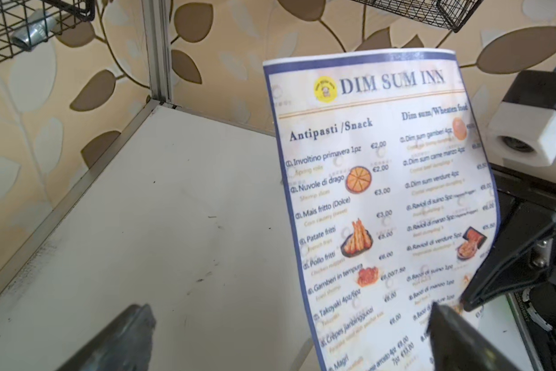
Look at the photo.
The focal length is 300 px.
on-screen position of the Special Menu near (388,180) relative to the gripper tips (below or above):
above
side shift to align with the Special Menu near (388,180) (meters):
right 0.058
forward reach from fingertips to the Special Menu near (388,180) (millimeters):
87
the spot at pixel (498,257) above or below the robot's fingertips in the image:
above
